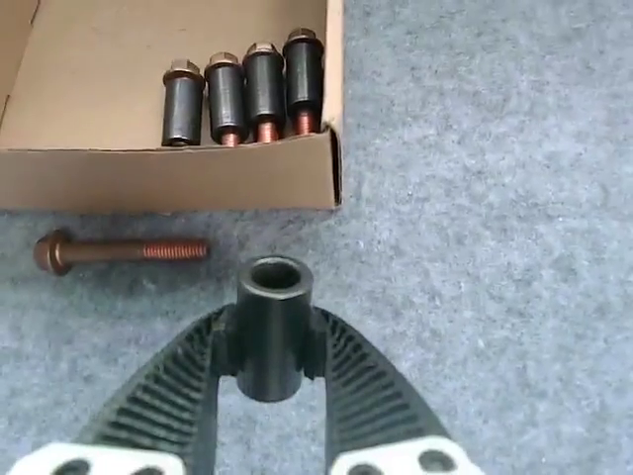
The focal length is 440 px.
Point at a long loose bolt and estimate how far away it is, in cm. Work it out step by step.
Position in the image: (120, 250)
Edges: (34, 252), (208, 252)
Span in the image = 208 - 34 = 174 px
Actual span: about 7.7 cm
Depth = focal length * actual span / span in the image = 440 * 7.7 / 174 = 19.5 cm
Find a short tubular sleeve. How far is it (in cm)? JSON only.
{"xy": [272, 328], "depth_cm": 10.8}
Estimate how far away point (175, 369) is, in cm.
9.6
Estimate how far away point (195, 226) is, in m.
0.221
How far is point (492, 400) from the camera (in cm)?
18.0
